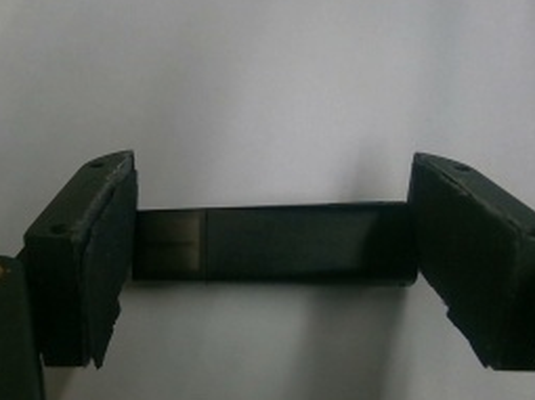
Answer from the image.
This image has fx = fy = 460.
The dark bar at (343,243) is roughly 1.4 centimeters across.
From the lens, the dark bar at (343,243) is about 8.5 centimeters away.
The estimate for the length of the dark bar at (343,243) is 5.2 centimeters.
